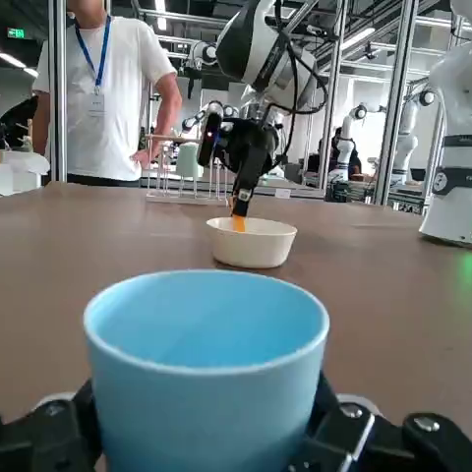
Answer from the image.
1. Can you tell me the distance from the gripper's fingers to the blue cup at (x=203, y=379)? (in m) Tell me briefly.
I estimate 0.076 meters.
